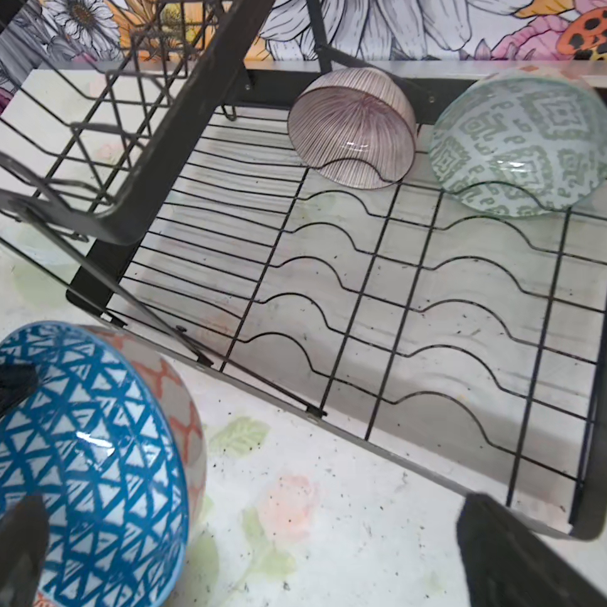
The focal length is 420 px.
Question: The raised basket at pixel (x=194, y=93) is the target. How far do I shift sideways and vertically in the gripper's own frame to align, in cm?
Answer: 2.0 to the left, 7.4 up

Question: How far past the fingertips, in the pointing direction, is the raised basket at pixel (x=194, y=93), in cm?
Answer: 11.1

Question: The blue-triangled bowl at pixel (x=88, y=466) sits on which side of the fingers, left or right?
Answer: left

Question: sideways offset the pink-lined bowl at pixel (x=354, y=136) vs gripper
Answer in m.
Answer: 0.102 to the right

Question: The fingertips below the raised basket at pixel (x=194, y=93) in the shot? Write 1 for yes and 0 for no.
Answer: 1

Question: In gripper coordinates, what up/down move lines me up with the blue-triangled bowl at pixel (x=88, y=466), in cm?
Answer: 8.9 down

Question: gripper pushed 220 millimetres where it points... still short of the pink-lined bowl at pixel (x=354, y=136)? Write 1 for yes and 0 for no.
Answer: 1

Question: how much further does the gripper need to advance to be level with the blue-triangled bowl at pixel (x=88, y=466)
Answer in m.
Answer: 0.091

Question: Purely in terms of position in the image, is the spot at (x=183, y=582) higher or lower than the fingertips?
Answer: lower

